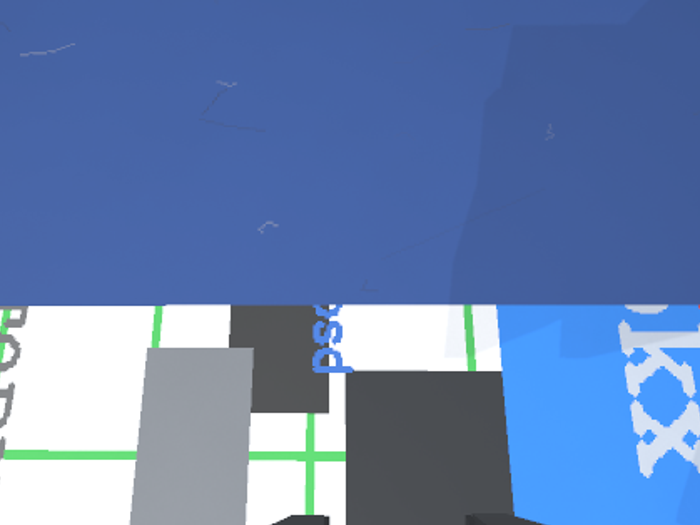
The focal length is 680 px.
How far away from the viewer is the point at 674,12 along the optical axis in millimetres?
220

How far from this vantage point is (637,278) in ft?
0.628

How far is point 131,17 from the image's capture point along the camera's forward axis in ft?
0.718

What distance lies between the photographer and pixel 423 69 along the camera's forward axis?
0.213 m

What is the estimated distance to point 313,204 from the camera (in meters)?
0.198

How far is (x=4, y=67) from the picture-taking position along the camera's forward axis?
212mm

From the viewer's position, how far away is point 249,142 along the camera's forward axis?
0.204 metres

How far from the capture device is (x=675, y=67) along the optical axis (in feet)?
0.701
